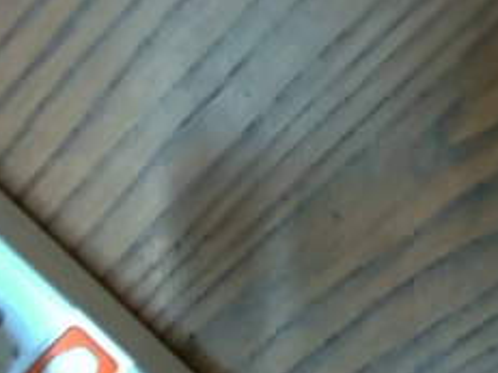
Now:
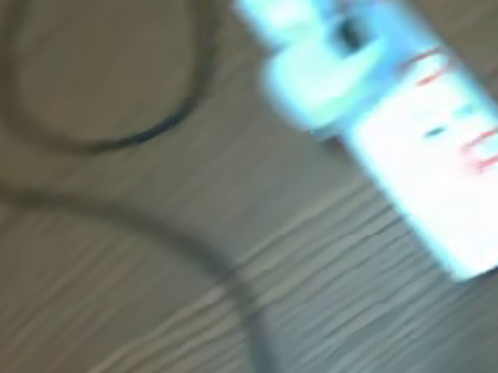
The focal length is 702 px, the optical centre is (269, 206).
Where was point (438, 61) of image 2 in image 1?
[101, 347]
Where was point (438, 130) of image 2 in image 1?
out of view
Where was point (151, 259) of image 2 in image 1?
out of view
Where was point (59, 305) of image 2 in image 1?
out of view
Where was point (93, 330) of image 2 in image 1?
out of view
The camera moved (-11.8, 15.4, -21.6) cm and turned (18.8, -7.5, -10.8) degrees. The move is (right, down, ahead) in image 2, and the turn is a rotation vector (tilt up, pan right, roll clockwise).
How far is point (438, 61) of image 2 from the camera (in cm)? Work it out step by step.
In image 1: (101, 347)
Lens distortion: small
With the camera's turn undone = (101, 347) rotated by (-18.8, 7.5, 10.8) degrees = (133, 574)
Shift in y = 574 - 61 = 513 px
Pixels from centre = 574 - 206 = 368 px
Depth = (focal length * move down - pixels from centre * move ahead) / shift = (702 * 15.4 - 368 * (-21.6)) / 513 = (10810.8 - (-7948.8)) / 513 = 18759.6 / 513 = 36.6 cm
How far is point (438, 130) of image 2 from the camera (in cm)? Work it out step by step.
In image 1: out of view, so can't triangulate
Depth ~ 35.6 cm
